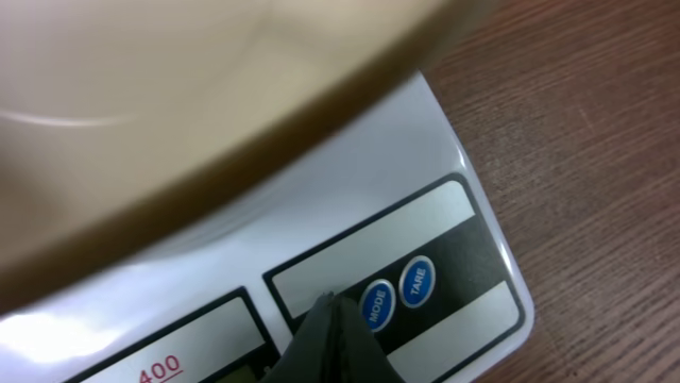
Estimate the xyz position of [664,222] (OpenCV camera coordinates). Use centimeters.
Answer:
(13.7, 1.3, 14.4)

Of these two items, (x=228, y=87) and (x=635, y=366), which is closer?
(x=228, y=87)

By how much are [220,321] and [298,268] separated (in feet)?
0.080

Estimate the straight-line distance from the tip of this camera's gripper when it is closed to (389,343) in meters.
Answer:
0.020

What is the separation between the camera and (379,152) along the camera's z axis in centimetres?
10.5

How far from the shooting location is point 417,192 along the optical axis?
0.349 feet

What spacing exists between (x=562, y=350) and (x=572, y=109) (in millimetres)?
97

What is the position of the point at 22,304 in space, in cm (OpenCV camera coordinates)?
(-7.8, 2.7, 8.4)

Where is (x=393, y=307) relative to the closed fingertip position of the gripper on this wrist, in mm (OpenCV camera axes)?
(17, 1, 7)

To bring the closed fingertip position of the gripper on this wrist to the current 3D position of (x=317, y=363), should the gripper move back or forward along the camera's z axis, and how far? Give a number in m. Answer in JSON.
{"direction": "back", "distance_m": 0.034}

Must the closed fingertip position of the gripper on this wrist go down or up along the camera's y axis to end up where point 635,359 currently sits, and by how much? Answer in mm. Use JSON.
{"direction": "down", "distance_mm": 31}

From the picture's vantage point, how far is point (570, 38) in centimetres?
15.0

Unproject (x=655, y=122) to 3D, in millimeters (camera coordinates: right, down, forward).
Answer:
(139, -31, 151)

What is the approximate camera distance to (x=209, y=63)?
103 millimetres

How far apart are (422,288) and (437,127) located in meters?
0.051

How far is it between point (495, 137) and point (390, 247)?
0.069 meters

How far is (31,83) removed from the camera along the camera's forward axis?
0.297 feet

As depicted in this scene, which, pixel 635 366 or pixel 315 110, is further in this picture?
pixel 635 366

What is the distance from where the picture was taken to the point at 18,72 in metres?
0.090

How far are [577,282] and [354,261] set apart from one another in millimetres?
95

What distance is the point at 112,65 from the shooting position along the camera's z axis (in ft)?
0.317

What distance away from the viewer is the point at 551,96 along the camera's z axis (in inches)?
5.68

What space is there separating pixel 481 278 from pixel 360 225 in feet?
0.142

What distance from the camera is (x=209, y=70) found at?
0.103 metres

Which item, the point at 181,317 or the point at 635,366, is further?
the point at 635,366
